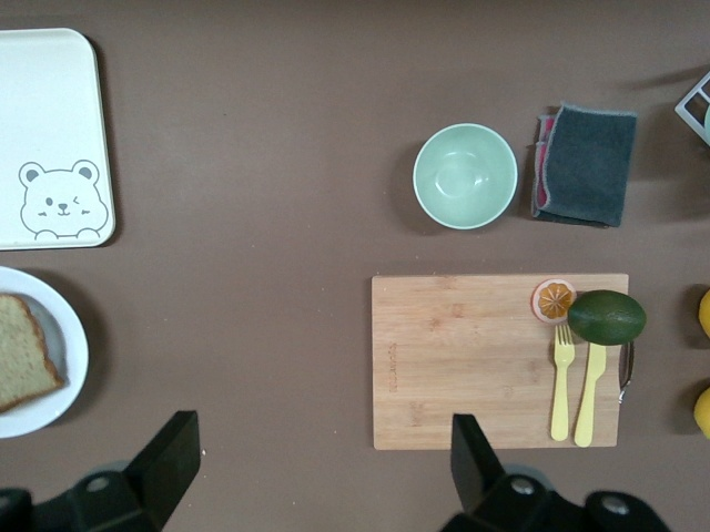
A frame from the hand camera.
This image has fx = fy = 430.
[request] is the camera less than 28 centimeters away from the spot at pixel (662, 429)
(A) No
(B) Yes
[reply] (A)
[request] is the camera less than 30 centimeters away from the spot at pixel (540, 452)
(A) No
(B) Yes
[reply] (A)
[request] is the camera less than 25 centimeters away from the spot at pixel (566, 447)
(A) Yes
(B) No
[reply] (B)
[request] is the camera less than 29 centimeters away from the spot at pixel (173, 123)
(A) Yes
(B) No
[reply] (B)
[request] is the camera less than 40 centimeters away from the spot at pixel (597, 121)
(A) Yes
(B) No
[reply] (B)
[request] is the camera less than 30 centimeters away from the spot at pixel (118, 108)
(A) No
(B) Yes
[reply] (A)
